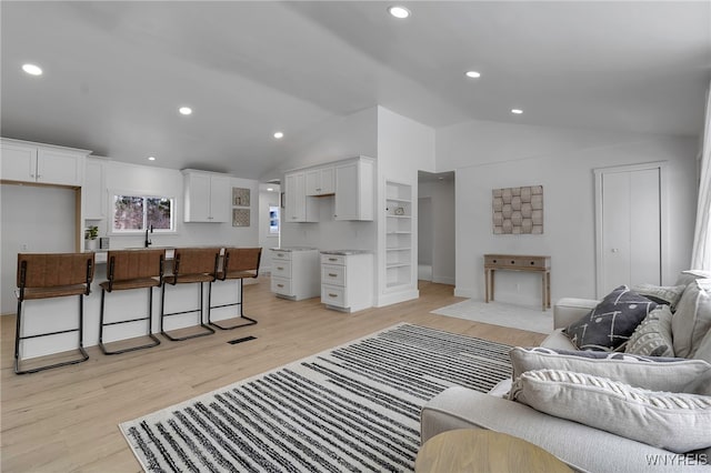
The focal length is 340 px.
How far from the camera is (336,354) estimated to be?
3.29m

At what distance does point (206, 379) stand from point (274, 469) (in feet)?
4.37

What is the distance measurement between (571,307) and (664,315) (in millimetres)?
945

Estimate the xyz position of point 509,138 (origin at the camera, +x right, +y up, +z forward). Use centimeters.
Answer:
(252, 161, 562)

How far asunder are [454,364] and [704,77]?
2.90m

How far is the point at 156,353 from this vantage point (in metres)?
3.35

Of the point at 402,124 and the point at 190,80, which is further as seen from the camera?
the point at 402,124

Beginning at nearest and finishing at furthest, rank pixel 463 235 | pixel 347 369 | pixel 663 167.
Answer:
pixel 347 369
pixel 663 167
pixel 463 235

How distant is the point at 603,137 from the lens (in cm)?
478

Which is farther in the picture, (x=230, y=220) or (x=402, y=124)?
(x=230, y=220)

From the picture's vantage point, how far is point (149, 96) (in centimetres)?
467

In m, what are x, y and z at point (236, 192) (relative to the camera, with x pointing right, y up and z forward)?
(-2.73, 1.00, 7.86)

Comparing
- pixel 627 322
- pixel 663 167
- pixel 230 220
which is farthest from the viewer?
pixel 230 220

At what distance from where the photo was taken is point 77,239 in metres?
5.37

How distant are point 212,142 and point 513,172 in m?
5.28

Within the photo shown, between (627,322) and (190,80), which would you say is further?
(190,80)

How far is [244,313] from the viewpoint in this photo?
4941 mm

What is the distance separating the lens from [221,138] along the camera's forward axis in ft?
20.2

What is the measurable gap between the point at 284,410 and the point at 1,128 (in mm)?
5587

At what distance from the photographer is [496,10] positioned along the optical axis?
2.27m

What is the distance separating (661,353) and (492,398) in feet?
2.87

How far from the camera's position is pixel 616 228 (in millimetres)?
4711

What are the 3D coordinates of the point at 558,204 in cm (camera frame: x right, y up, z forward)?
(307, 48, 520)
